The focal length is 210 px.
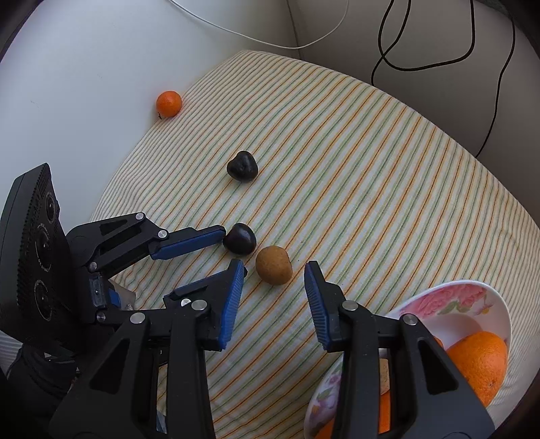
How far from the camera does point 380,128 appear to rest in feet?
0.52

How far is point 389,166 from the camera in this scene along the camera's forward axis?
0.483 ft

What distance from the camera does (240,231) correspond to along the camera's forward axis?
0.15m

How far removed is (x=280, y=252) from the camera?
136 mm

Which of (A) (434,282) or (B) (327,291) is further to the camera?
(A) (434,282)

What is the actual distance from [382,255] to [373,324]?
0.08 metres

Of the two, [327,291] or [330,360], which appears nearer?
[327,291]

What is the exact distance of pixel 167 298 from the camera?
0.11 metres

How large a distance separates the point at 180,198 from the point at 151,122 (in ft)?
0.52

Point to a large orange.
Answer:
[482, 361]

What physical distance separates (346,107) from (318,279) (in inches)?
6.44

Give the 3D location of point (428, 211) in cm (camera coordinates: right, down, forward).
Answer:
(12.3, -0.1, 12.9)

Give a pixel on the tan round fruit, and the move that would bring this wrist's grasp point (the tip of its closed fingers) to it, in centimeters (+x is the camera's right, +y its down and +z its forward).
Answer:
(273,269), offset (0.0, 0.0, 0.1)

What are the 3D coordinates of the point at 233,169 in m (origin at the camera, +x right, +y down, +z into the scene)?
(-0.031, -0.035, 0.164)

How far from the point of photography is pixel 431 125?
146 mm

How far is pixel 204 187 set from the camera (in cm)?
18.4

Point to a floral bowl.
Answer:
(455,297)

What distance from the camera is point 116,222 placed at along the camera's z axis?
0.431 ft

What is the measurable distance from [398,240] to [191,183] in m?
0.19

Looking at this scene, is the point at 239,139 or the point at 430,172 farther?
the point at 239,139
